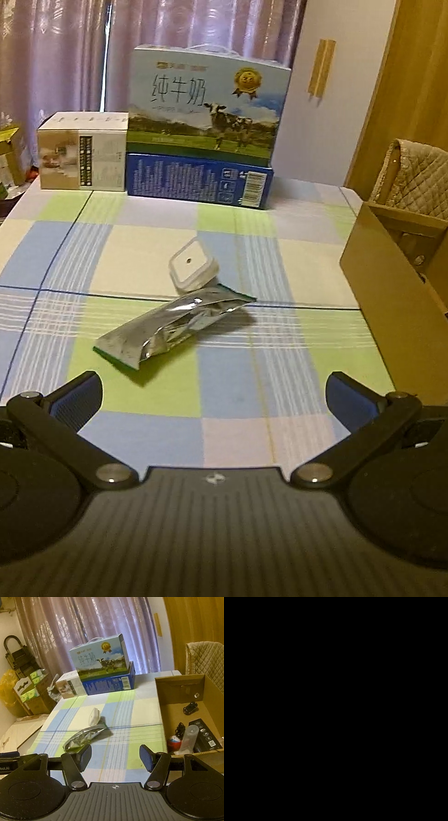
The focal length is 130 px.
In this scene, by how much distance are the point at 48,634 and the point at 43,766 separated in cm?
203.0

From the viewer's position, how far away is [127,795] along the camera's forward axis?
4.8cm

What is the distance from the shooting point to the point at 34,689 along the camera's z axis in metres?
1.188

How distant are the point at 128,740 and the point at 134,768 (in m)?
0.110

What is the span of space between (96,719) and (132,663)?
18.10 inches

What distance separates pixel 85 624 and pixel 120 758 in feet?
5.293

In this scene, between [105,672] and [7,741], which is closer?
[105,672]

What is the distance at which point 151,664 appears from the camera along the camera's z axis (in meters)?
1.541

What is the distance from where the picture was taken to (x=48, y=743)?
53.6 cm

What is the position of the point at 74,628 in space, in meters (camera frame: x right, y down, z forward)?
(-0.488, -1.065, 1.417)

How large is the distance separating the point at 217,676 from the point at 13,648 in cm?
253.0

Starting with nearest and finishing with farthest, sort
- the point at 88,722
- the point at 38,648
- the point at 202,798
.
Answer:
the point at 202,798, the point at 88,722, the point at 38,648

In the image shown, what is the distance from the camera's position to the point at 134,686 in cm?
72.0

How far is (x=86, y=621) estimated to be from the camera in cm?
134.3

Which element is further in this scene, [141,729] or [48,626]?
[48,626]

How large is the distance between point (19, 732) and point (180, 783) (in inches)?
65.47

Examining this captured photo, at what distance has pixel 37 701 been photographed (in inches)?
50.22

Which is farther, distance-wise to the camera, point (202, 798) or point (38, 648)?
point (38, 648)

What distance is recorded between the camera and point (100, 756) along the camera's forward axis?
1.358 ft

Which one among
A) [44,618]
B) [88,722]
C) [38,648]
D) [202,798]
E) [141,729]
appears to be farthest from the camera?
[38,648]

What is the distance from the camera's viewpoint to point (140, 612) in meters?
1.145

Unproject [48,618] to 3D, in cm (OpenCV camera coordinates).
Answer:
(-90.5, -130.0, 133.0)

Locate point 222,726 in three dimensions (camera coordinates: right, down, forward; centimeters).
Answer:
(35.3, 5.0, 29.7)
